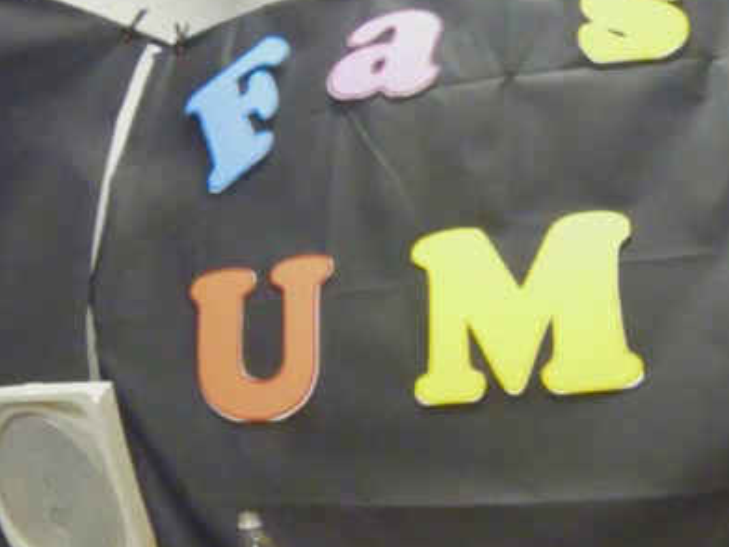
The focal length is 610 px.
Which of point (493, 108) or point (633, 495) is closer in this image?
point (633, 495)

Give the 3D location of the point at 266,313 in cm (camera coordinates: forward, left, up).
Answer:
(115.6, 19.5, -7.7)

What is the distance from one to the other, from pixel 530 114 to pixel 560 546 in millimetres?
821

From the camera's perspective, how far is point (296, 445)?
1.053 m

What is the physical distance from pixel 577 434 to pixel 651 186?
0.464 meters

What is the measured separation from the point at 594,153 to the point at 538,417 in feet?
1.641

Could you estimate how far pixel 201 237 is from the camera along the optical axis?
4.199 feet

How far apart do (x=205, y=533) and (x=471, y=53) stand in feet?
3.869

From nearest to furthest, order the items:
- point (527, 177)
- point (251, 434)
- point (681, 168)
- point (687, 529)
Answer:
point (687, 529), point (681, 168), point (527, 177), point (251, 434)

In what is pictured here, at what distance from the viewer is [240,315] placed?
1.181 meters

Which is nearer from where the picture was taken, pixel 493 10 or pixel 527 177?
pixel 527 177

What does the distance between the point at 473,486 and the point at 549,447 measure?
5.73 inches

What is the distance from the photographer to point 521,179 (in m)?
0.984

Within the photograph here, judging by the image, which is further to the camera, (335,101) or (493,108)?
(335,101)

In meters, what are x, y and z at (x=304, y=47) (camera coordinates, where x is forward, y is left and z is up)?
(1.308, 0.204, 0.571)

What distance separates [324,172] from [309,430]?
53.7 cm

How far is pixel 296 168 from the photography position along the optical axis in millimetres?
1215

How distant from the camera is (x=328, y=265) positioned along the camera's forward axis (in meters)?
1.110

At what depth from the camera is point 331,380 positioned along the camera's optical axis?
1050 millimetres

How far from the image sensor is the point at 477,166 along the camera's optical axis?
103.2cm

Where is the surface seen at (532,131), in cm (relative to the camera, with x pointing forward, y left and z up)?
(100.0, -27.4, 28.4)

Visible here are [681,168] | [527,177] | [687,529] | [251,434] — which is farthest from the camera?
[251,434]

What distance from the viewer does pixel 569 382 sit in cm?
84.7
